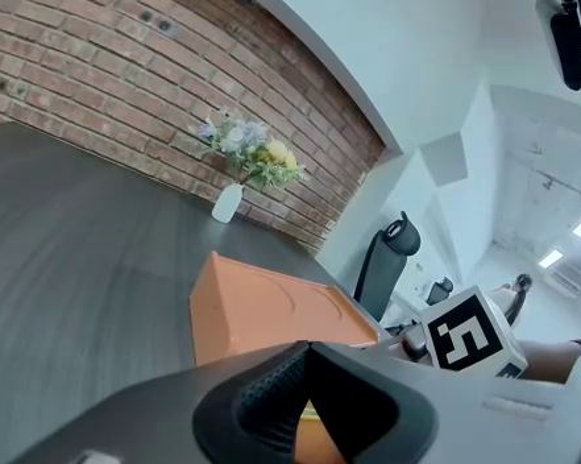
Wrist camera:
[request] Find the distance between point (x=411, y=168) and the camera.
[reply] The camera is separated from point (x=411, y=168) by 86 centimeters.
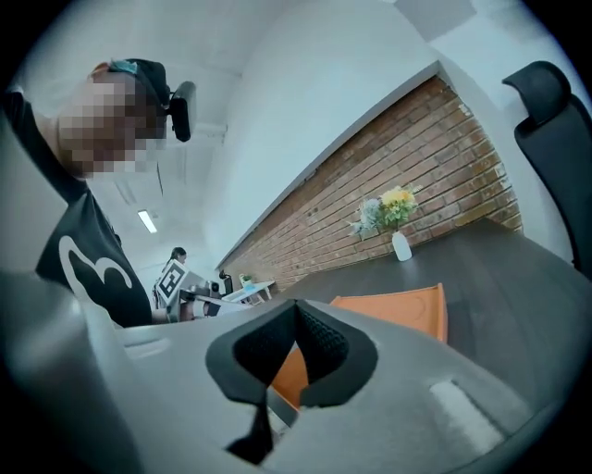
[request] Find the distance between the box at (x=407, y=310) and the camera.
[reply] The camera is separated from the box at (x=407, y=310) by 18 centimeters.
